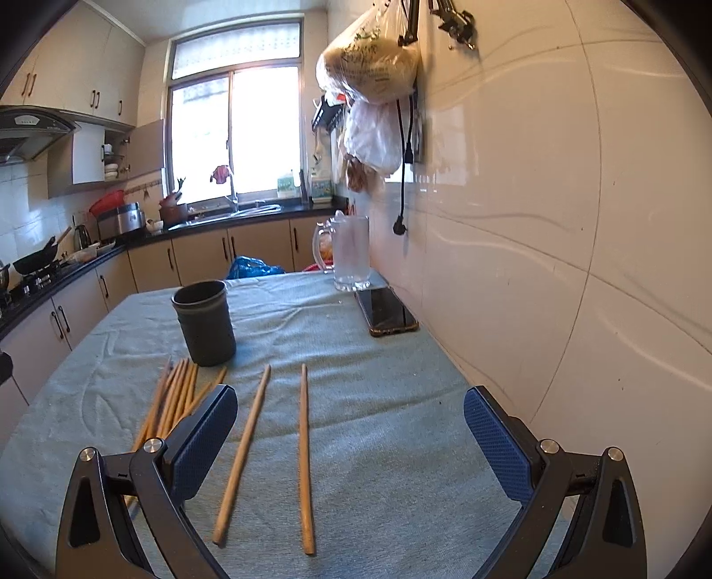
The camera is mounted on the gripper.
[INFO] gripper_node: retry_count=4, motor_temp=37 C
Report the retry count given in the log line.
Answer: The retry count is 4.
Depth of the dark holder at (205, 323) from the viewer?
Answer: 31.9cm
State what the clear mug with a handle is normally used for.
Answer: It is normally used for holding and drinking beverages.
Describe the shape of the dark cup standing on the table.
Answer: It is a round, open-topped cup that tapers slightly toward its base.
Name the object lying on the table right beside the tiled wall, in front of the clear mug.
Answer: A smartphone
